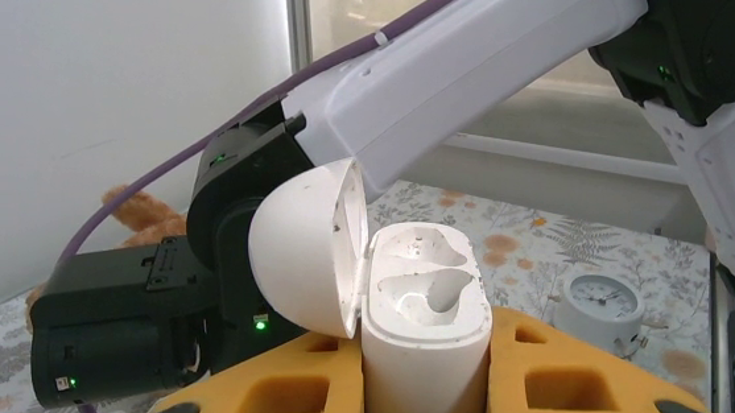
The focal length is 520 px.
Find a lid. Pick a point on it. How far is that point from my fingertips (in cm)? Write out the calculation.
Where the fingertips would meet: pixel (424, 344), depth: about 9.3 cm
Lid: pixel (304, 256), depth: about 7.5 cm
Forward = object depth - fingertip depth = 7.5 - 9.3 = -1.8 cm
Right of the fingertips: about -1.8 cm
Down from the fingertips: about -2.0 cm
Straight-line distance = sqrt(forward^2 + right^2 + down^2) = sqrt((-1.8)^2 + (-1.8)^2 + (-2.0)^2) = 3.2 cm
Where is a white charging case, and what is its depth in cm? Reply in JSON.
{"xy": [422, 296], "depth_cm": 8.3}
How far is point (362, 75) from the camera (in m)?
0.239
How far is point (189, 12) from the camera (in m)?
0.803
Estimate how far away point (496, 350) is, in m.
0.076
